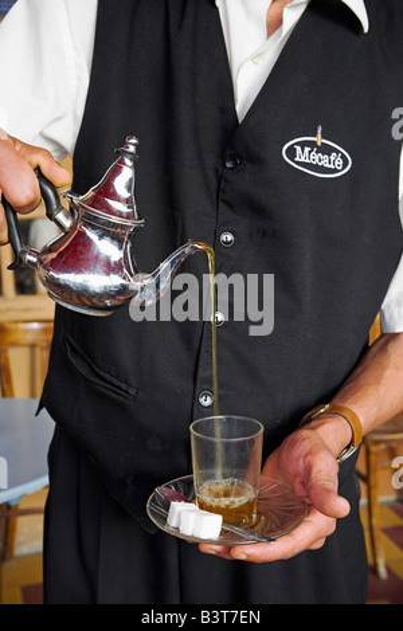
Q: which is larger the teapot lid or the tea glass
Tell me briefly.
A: It'd be the tea glass.
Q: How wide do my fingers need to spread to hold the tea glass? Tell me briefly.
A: Approximately 64 mm.
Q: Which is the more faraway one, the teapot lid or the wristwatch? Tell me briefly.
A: The farther one is the wristwatch.
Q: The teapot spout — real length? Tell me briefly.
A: About 82 mm, I think.
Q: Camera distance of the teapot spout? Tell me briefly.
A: About 935 mm.
